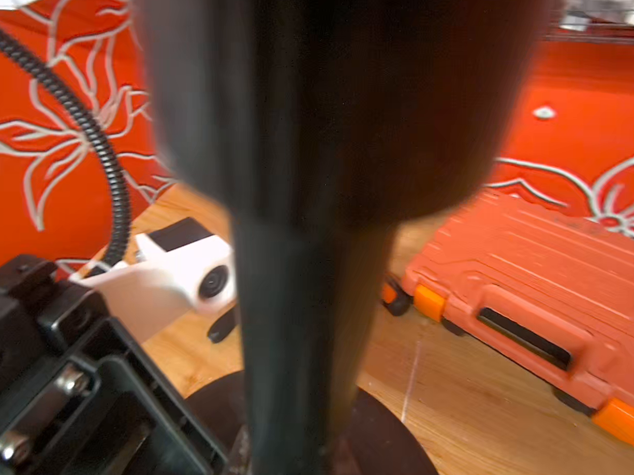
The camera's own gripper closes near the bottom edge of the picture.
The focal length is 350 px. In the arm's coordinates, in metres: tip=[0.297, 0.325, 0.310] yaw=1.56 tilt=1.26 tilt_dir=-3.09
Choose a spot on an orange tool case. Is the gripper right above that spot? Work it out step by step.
Orange tool case: at (593, 306)
Going straight down, the gripper lands at: (293, 444)
Offset right in the image ≈ 0.264 m
Offset up in the image ≈ 0.179 m
Image right, in the arm's axes = (cos(yaw), sin(yaw)) = (cos(1.56), sin(1.56)) = (0.011, 1.000)
Image up, in the arm's axes = (-sin(yaw), cos(yaw)) = (-1.000, 0.011)
Move = offset right × image right + offset up × image up = 0.264 × (0.011, 1.000) + 0.179 × (-1.000, 0.011) = (-0.176, 0.266) m
Goal = tip + move = (0.297, 0.325) + (-0.176, 0.266) = (0.121, 0.591) m
Length of the move = √((-0.176)² + 0.266²) = 0.319 m
Lined up (within 0.02 m)? 0.319 ≥ 0.02, so no
